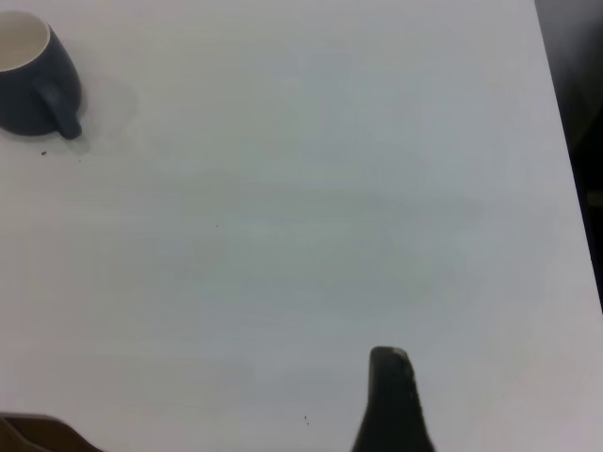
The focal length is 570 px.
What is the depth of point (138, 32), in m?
0.637
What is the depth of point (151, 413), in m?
0.441
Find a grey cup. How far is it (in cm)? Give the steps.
Location: (28, 89)
Opposite edges: (40, 19), (40, 135)
Size in the image = 135 - 19 = 116 px
Real size: about 10.6 cm
Distance from the camera = focal length * real size / size in the image = 570 * 10.6 / 116 = 52.1 cm
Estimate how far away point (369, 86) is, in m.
0.609
